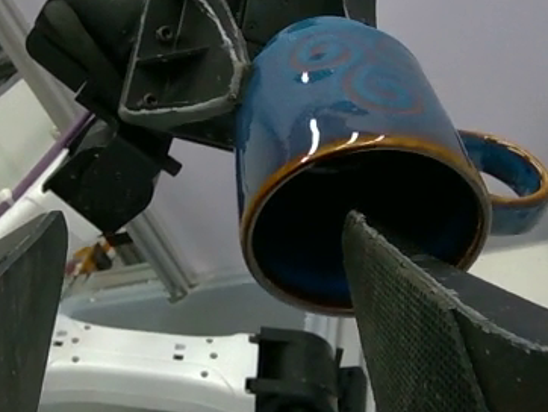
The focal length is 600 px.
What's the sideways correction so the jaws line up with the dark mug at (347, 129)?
35 millimeters to the right

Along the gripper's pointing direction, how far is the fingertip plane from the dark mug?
About 9 millimeters

